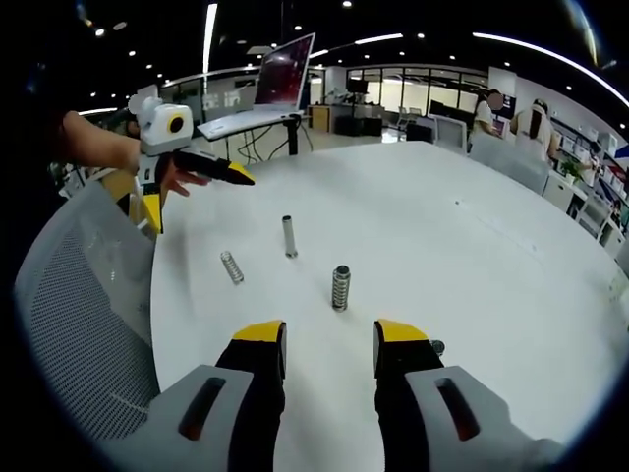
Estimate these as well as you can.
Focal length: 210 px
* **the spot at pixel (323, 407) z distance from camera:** 12.4 centimeters
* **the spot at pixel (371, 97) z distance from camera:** 501.0 centimeters
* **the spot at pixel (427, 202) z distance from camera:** 39.9 centimeters
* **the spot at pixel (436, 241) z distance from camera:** 29.4 centimeters
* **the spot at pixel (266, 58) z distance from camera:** 54.9 centimeters
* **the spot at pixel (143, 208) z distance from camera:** 15.7 centimeters
